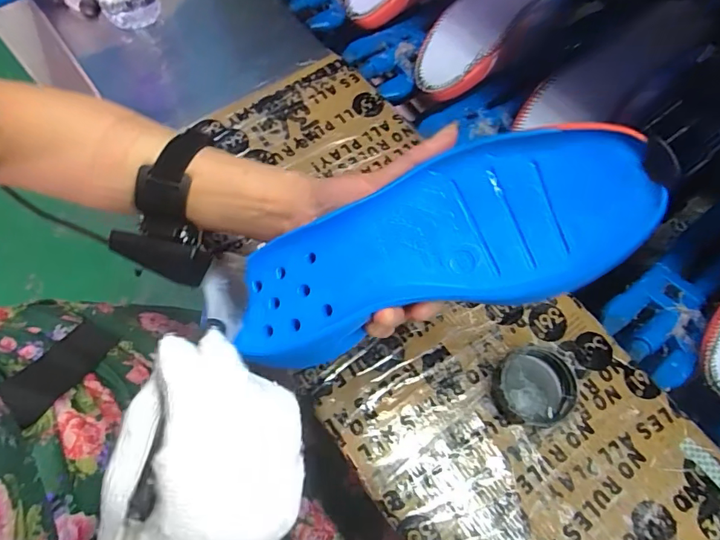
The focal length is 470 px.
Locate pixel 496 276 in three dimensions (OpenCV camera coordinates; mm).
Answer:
(79, 4, 273)

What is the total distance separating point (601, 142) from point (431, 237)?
0.345 ft

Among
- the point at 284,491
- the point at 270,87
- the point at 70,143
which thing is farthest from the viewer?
the point at 270,87

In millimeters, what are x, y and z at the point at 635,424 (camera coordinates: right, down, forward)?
(225, 126, 383)

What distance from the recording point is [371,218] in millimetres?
299

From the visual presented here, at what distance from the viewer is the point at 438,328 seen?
1.328 feet

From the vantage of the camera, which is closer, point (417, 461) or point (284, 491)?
point (284, 491)

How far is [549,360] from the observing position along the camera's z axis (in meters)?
0.390

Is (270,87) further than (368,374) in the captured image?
Yes

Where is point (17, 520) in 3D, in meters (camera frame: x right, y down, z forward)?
(-0.164, 0.120, 0.225)

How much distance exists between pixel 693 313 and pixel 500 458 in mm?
256

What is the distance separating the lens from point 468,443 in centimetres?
36.9

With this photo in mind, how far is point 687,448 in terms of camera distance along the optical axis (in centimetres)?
37.7

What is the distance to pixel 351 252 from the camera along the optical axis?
11.76 inches

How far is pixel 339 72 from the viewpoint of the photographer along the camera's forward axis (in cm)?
51.2

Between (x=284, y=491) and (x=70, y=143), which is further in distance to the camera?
(x=70, y=143)

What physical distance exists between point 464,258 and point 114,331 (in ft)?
0.993

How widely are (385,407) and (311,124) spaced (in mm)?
291

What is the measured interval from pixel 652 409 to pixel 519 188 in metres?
0.249

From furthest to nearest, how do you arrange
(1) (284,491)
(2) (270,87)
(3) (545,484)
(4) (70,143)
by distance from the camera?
(2) (270,87)
(3) (545,484)
(4) (70,143)
(1) (284,491)

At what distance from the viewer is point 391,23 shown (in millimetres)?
593

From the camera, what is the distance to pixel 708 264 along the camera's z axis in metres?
0.476

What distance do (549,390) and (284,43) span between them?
45.7cm
